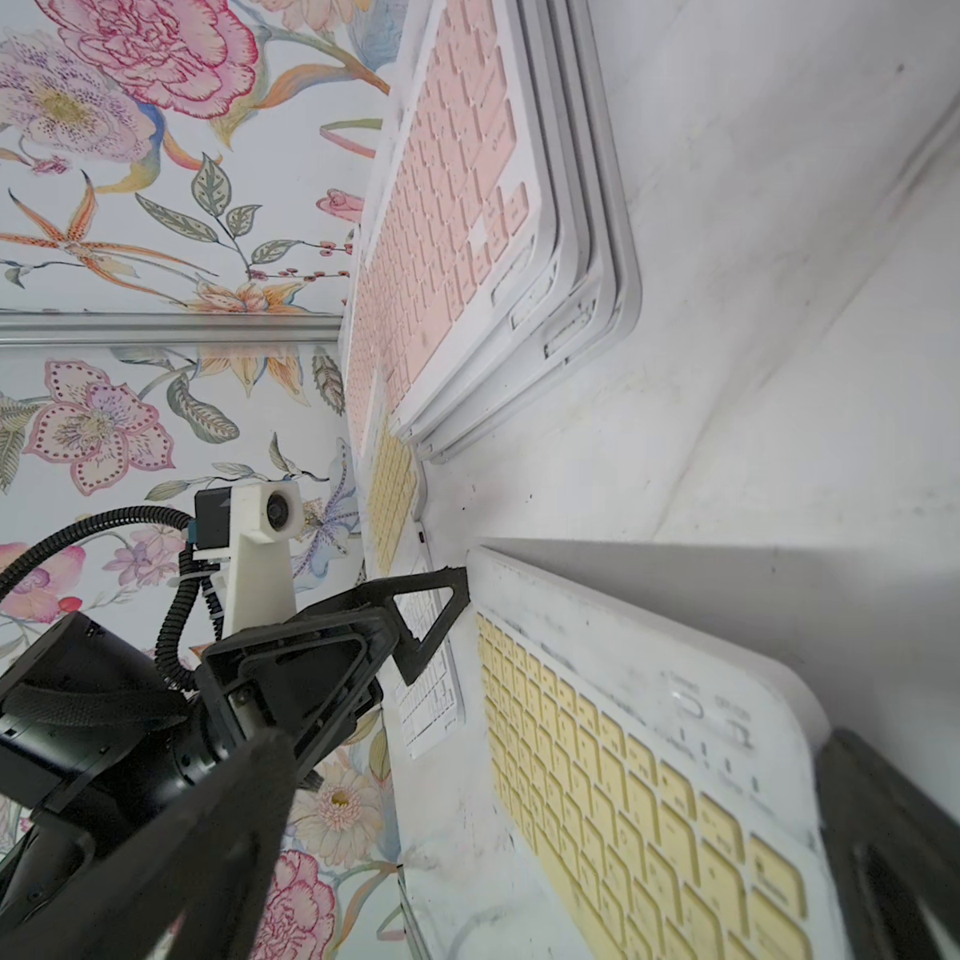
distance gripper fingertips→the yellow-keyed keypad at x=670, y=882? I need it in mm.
72
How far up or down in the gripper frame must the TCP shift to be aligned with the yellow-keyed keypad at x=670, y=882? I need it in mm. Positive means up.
-63
